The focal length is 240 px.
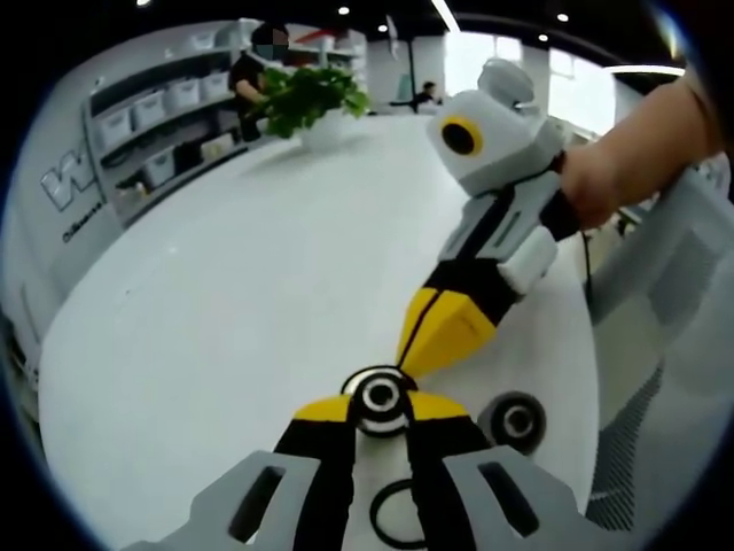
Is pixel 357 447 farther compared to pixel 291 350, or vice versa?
pixel 291 350

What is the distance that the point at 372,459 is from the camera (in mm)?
112

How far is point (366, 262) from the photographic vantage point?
237mm

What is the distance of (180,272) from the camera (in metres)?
0.27

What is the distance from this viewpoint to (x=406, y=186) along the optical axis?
370mm

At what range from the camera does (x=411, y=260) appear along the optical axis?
9.21 inches

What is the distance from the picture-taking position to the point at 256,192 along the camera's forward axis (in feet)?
1.45

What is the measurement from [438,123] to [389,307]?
0.14 metres

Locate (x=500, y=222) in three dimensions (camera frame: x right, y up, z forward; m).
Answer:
(0.069, 0.033, 0.119)

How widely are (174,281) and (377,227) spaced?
0.936 ft

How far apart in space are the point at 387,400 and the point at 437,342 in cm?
4.4

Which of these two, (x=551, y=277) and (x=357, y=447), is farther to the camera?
(x=551, y=277)

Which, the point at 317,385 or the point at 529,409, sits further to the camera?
the point at 317,385

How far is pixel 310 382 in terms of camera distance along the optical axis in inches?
5.94

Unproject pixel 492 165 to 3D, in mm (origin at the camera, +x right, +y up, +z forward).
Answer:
(69, 68, 120)

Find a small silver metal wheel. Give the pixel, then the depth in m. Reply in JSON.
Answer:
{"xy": [381, 392], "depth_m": 0.124}

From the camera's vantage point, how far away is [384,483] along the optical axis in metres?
0.10

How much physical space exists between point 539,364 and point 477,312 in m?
0.10
